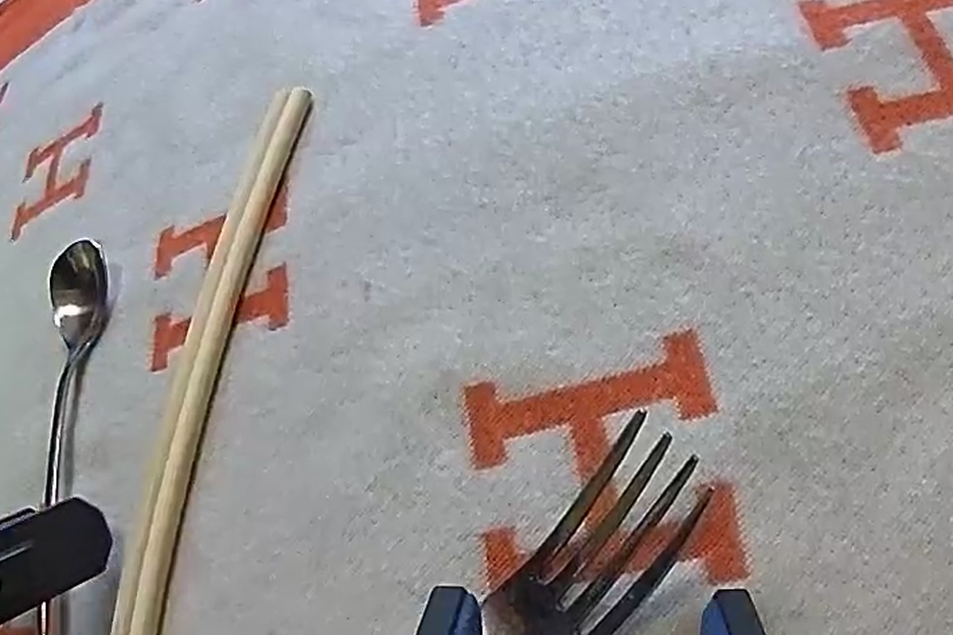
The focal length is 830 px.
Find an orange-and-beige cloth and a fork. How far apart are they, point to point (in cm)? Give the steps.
Orange-and-beige cloth: pixel (898, 65), depth ≈ 15.1 cm
Fork: pixel (539, 611), depth ≈ 13.9 cm
Difference in the image plane ≈ 12.8 cm
Depth difference = 15.1 − 13.9 = 1.2 cm
Straight-line distance = √(difference in the image plane² + depth difference²) = √(12.8² + 1.2²) = 12.9 cm
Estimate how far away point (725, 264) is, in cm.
14.9
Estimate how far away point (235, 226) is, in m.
0.192
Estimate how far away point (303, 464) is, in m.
0.165
